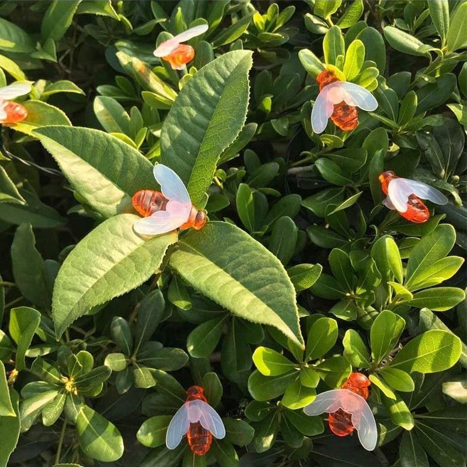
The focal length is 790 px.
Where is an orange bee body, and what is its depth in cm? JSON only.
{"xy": [160, 204], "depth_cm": 42.4}
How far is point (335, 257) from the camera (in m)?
0.48
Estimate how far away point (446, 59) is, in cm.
50.6
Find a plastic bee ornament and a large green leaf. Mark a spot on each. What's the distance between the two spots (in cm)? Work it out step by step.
Plastic bee ornament: at (348, 410), depth ≈ 43.6 cm
Large green leaf: at (206, 120), depth ≈ 44.3 cm
Difference in the image plane ≈ 17.8 cm
Depth difference = 44.3 − 43.6 = 0.7 cm
Total distance = √(difference in the image plane² + depth difference²) = √(17.8² + 0.7²) = 17.8 cm
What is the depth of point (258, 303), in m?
0.39
